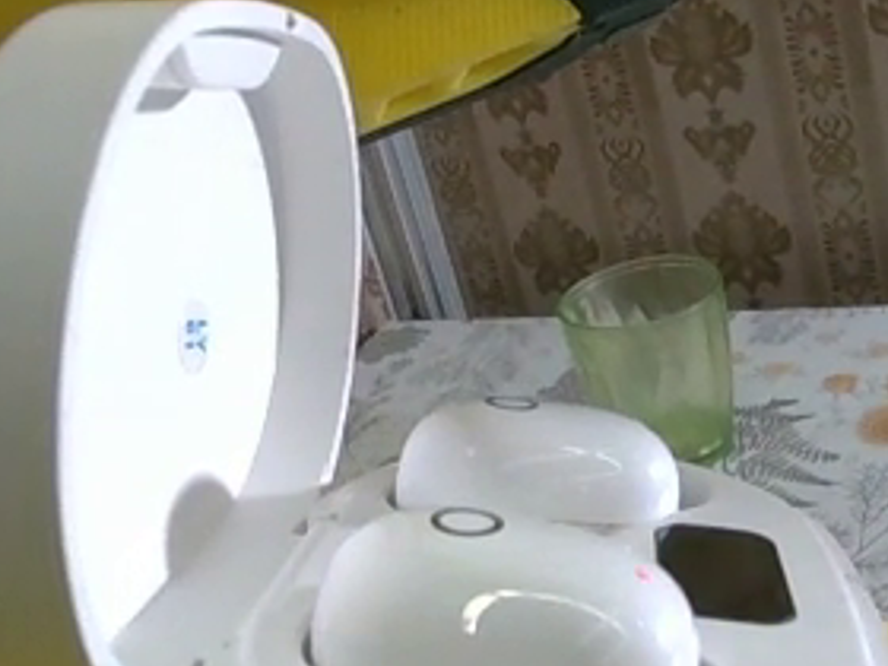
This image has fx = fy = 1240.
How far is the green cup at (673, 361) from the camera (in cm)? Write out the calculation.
True size ≈ 7.2 cm
Edges: (579, 368), (728, 357)
Size in pixels = √((728 − 579)² + (368 − 357)²) = 149 px
Distance = focal length × true size / size in pixels = 1240 × 7.2 / 149 = 59.9 cm
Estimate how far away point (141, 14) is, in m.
0.067
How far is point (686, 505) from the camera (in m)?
0.090
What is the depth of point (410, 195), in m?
0.913
